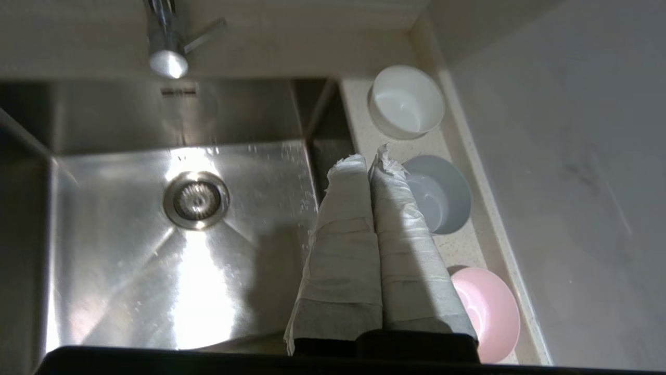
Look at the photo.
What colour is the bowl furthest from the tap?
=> Pale pink
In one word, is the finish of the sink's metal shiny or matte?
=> Shiny
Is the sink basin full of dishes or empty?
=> The sink basin is empty of dishes.
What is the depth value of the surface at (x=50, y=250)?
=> Depth: 55.7 centimeters.
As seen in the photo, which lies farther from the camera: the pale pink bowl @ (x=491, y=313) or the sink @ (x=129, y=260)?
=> The more distant is the sink.
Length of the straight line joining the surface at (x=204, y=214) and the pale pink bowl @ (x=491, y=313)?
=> Roughly 52.1 centimeters in a straight line.
